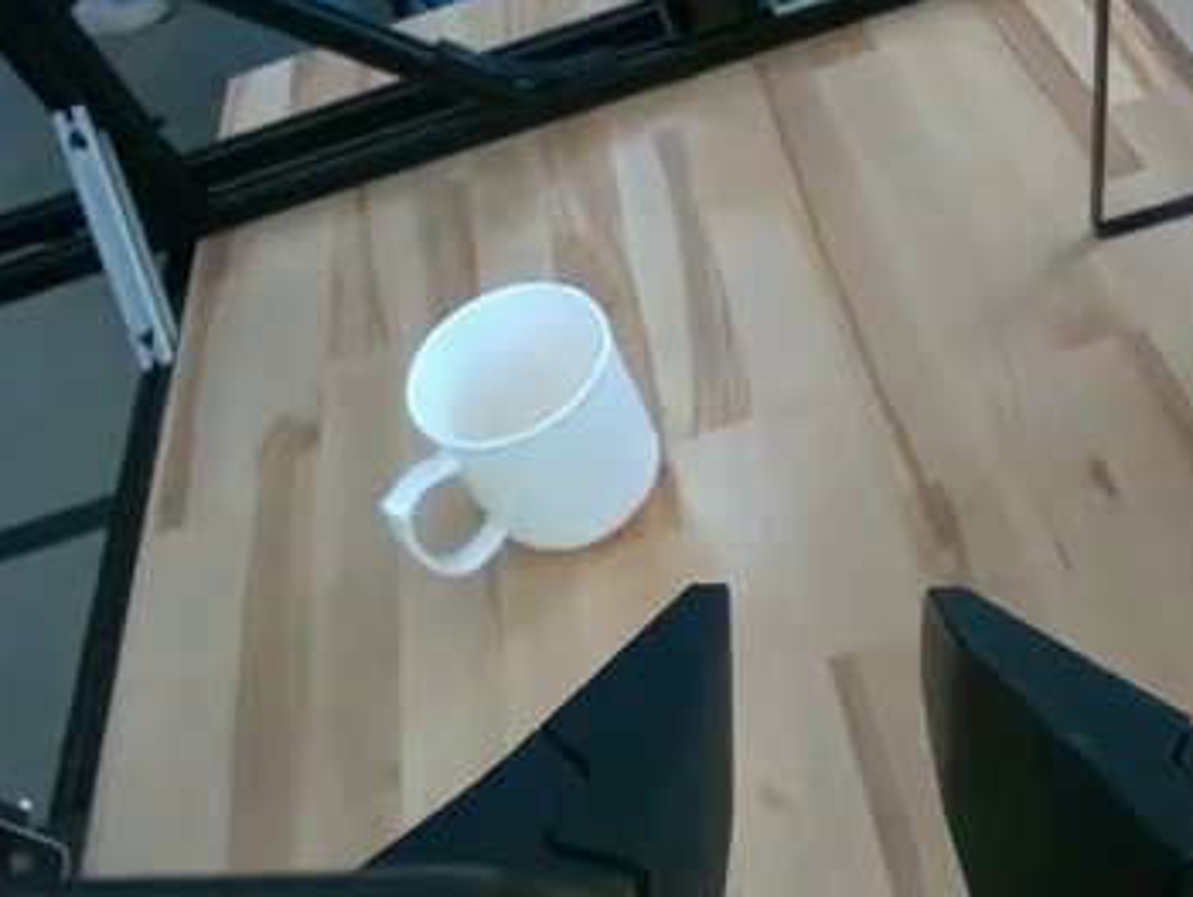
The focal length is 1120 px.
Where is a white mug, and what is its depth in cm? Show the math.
Location: (567, 492)
Edge pixels: (395, 481), (630, 379)
Apparent size = sqrt((630 - 395)^2 + (481 - 379)^2) = 256 px
True size: about 9.9 cm
Depth = focal length * true size / apparent size = 1120 * 9.9 / 256 = 43.3 cm
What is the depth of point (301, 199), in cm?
69.6
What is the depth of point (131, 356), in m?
0.642
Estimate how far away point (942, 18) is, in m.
0.662
